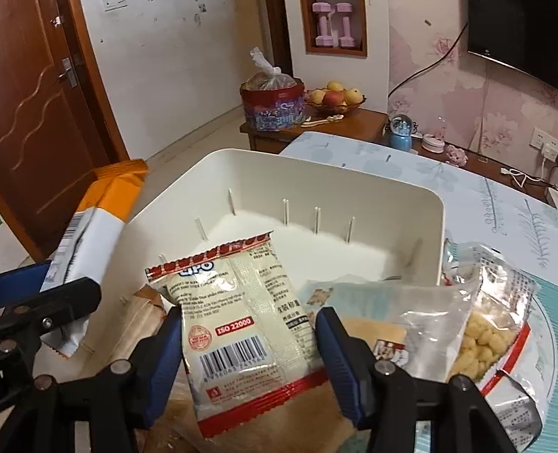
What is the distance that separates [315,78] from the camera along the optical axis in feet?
3.81

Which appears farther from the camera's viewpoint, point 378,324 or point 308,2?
point 308,2

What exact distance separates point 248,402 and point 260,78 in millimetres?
1063

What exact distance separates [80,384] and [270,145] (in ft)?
3.43

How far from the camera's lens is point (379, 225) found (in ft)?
0.89

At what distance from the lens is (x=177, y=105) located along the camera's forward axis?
1877 mm

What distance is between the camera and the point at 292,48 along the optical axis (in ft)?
3.63

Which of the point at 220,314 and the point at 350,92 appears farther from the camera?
the point at 350,92

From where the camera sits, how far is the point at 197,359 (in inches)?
3.90

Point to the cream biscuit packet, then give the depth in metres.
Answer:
(246,322), 0.112 metres

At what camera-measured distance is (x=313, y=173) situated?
27.6cm

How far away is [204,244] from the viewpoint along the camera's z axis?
315mm

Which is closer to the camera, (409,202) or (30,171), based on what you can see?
(409,202)

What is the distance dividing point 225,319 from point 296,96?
3.116 ft

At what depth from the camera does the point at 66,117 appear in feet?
4.20

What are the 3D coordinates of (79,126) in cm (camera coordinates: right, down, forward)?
(-125.8, -66.7, 138.3)

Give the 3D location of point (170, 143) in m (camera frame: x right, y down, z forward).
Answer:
(-0.808, -0.636, 1.945)

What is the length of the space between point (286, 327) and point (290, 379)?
23mm
